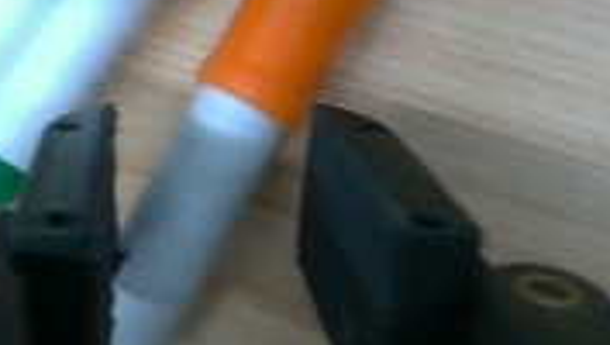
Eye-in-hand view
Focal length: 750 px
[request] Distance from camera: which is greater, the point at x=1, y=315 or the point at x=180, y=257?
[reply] point at x=180, y=257
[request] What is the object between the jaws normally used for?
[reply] It looks like a marker, which is normally used for writing or drawing.
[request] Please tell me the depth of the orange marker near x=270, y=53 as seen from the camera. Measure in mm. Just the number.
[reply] 112
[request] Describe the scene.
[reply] Two black gripper jaws are positioned on either side of a marker with an orange cap and a grey barrel. Another white object with a bit of green is partly visible at the left, and a dark round part with a tan ring is at the lower right. Everything is seen over a light wood-grain surface, and the image is rather blurry.
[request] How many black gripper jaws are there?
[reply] There are two black gripper jaws.
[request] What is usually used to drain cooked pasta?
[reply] A colander
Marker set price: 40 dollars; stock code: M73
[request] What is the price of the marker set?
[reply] The marker set costs 40 dollars.
